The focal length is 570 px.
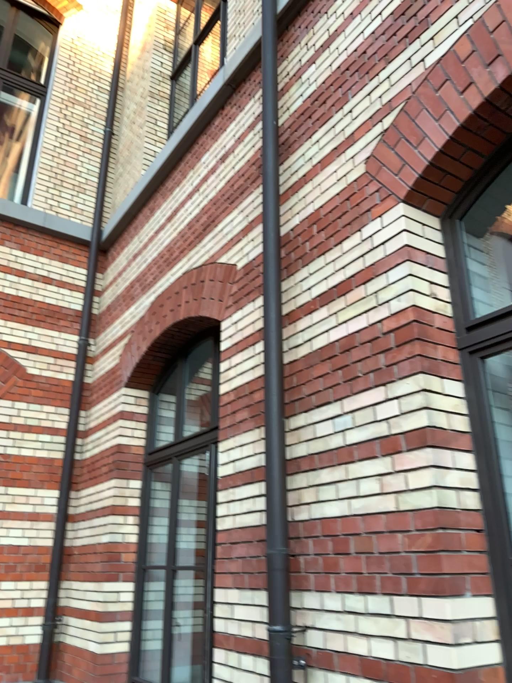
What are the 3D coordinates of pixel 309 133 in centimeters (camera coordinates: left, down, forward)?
(-31, -113, 319)

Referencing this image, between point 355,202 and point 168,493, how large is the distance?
120 inches

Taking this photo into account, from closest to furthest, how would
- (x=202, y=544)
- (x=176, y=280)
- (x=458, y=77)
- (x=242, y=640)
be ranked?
(x=458, y=77)
(x=242, y=640)
(x=202, y=544)
(x=176, y=280)

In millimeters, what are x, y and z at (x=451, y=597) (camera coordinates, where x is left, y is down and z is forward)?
(-666, 895, 1934)

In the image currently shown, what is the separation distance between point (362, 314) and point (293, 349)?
46cm

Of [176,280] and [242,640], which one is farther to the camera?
[176,280]

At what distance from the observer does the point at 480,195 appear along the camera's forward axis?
265 cm

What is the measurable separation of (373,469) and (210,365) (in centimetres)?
198

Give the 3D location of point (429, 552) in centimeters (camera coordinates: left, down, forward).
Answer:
(-61, 76, 199)

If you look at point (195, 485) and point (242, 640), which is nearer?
point (242, 640)

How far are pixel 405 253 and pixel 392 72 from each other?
913 millimetres

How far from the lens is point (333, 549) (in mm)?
2297

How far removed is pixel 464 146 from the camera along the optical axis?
7.73 ft

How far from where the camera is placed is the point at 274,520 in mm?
2441

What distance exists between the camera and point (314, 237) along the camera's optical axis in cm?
292

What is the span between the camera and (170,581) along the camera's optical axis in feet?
14.7

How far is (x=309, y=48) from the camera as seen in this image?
339cm

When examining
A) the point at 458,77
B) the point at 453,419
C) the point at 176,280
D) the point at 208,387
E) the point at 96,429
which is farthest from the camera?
the point at 96,429

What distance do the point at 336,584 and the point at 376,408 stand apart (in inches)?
28.0

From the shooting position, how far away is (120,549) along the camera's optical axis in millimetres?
4520

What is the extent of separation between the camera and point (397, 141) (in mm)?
2539

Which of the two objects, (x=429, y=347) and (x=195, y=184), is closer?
(x=429, y=347)

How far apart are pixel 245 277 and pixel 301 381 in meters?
0.96
